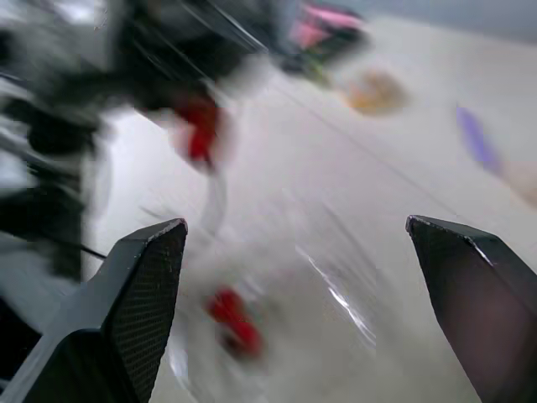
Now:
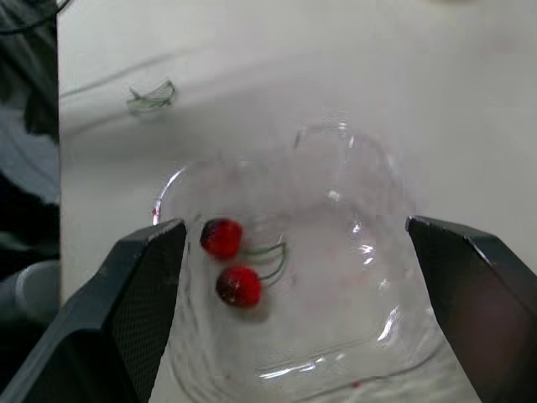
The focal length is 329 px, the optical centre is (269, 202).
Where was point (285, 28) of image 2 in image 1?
[261, 143]
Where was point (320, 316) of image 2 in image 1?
[320, 350]
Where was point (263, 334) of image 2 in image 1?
[274, 374]
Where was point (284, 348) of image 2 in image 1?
[294, 383]
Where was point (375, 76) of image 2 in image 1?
[334, 163]
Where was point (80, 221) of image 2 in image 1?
hidden
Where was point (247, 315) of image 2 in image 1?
[258, 361]
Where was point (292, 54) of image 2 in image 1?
[269, 159]
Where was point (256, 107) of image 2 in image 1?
[246, 201]
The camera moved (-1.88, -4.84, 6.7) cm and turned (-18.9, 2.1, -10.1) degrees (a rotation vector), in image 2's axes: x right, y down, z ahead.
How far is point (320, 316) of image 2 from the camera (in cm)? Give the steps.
Match in image 1: (320, 350)
Lens distortion: small
Corrected for the turn = (320, 350) rotated by (18.9, -2.1, 10.1) degrees = (289, 238)
Shift in y = 238 − 316 = -78 px
Pixels from centre = 238 − 202 = 36 px
Depth = (focal length × move down − pixels from centre × move ahead) ÷ shift = (329 × (-4.84) − 36 × 6.7) ÷ (-78) = (-1592.36 − 241.2) ÷ (-78) = -1833.56 ÷ (-78) = 23.5 cm
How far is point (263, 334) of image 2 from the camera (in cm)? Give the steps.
Match in image 1: (274, 374)
Lens distortion: small
Corrected for the turn = (274, 374) rotated by (18.9, -2.1, 10.1) degrees = (244, 250)
Shift in y = 250 − 334 = -84 px
Pixels from centre = 250 − 202 = 48 px
Depth = (focal length × move down − pixels from centre × move ahead) ÷ shift = (329 × (-4.84) − 48 × 6.7) ÷ (-84) = (-1592.36 − 321.6) ÷ (-84) = -1913.96 ÷ (-84) = 22.8 cm
